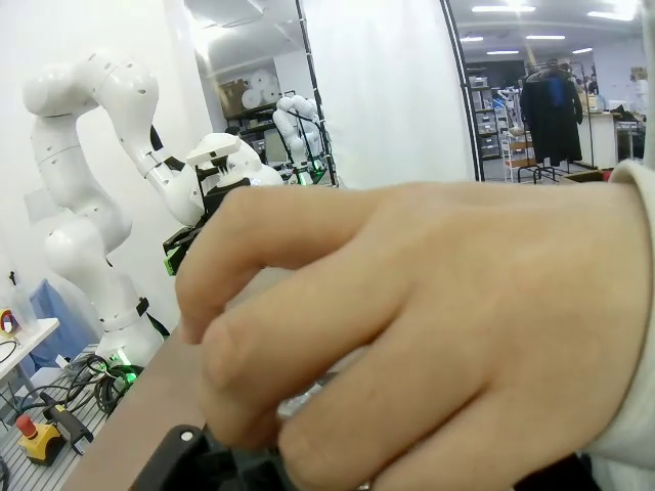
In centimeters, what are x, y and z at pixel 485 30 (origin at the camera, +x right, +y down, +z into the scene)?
(246.8, -354.7, 457.6)

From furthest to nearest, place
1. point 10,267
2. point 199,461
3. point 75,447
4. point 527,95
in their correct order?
point 527,95, point 10,267, point 75,447, point 199,461

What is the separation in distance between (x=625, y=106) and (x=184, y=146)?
238.90 inches

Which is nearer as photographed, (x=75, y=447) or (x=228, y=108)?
(x=75, y=447)

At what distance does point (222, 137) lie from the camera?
46.5cm

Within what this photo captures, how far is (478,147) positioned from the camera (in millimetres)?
2132

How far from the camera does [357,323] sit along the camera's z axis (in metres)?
0.07

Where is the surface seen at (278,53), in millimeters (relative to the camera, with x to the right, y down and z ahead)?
(-768, -3193, 5106)

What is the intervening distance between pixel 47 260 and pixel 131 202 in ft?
3.86

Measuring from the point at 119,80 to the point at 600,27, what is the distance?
6.75 metres

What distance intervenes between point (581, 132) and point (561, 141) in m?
0.33

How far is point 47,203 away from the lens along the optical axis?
170.1 centimetres

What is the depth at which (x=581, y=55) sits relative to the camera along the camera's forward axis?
418.3 centimetres

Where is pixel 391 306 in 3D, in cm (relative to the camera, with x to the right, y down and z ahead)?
(1.3, 1.0, 7.5)

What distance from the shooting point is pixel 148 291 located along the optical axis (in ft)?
5.88

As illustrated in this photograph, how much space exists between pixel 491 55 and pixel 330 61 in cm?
416.7

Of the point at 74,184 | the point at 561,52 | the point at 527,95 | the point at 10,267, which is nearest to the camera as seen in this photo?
the point at 74,184

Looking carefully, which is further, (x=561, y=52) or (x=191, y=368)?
(x=561, y=52)

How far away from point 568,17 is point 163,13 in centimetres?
589.6

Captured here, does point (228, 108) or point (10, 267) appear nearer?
point (10, 267)

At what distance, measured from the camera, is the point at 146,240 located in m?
1.70

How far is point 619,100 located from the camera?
408.1 centimetres

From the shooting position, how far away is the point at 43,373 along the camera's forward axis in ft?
4.08
